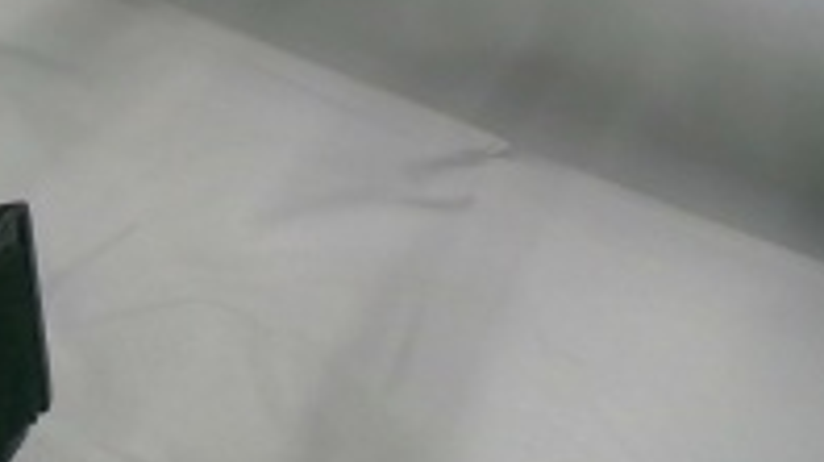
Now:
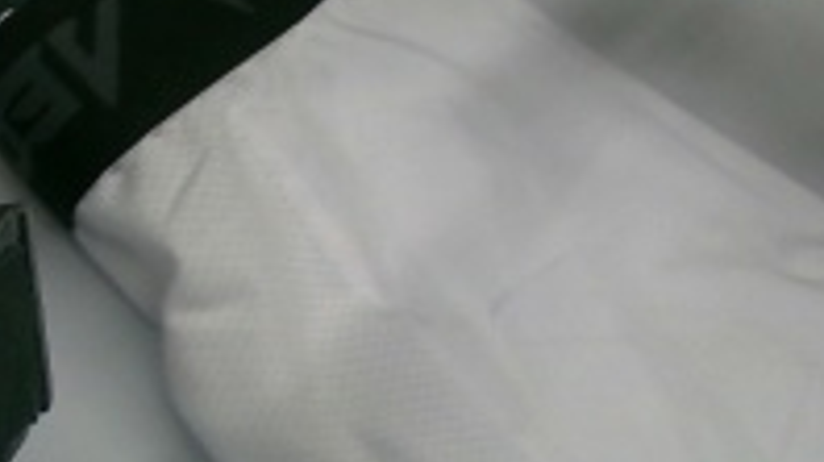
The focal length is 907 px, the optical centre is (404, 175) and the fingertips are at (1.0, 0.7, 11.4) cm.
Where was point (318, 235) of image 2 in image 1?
out of view
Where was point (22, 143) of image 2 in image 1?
out of view
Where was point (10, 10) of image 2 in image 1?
out of view
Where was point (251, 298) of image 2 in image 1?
out of view
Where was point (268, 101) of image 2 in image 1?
out of view
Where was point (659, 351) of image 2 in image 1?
[247, 303]
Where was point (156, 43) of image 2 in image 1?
out of view
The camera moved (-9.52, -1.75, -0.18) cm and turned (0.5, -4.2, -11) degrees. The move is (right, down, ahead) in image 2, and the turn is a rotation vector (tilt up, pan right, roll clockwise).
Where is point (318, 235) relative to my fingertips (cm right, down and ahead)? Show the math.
Same point in image 1: out of view, so can't triangulate
Depth ≈ 20.5 cm
Right of the camera = (x − centre x) × depth ÷ focal length = (318 − 404) × 20.5 ÷ 907 = -1.9 cm
Down from the camera = (y − centre y) × depth ÷ focal length = (235 − 175) × 20.5 ÷ 907 = 1.4 cm
From the fingertips = (right, down, depth) − fingertips = (-1.9, 1.4, 20.5) − (1.0, 0.7, 11.4) = (-2.9, 0.7, 9.1) cm
Between the fingers? no
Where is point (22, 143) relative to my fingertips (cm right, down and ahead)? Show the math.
Same point in image 1: out of view, so can't triangulate
Depth ≈ 18.6 cm
Right of the camera = (x − centre x) × depth ÷ focal length = (22 − 404) × 18.6 ÷ 907 = -7.8 cm
Down from the camera = (y − centre y) × depth ÷ focal length = (143 − 175) × 18.6 ÷ 907 = -0.7 cm
From the fingertips = (right, down, depth) − fingertips = (-7.8, -0.7, 18.6) − (1.0, 0.7, 11.4) = (-8.8, -1.4, 7.2) cm
Between the fingers? no
